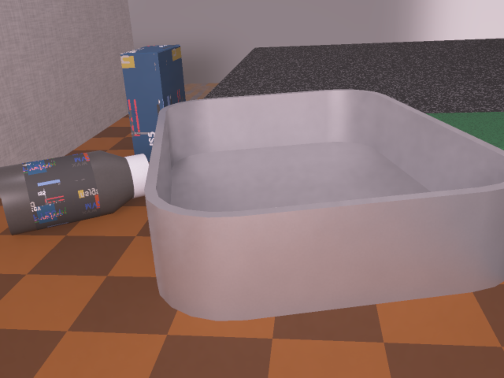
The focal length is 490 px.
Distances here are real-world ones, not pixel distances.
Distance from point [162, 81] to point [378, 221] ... 27.0 centimetres
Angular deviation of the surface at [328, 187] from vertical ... 90°
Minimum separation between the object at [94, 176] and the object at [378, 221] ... 0.5 centimetres
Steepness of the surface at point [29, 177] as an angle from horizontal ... 39°
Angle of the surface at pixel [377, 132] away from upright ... 0°
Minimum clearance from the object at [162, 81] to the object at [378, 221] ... 0.4 centimetres
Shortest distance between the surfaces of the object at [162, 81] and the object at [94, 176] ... 8.0 centimetres
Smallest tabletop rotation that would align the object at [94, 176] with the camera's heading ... 65°
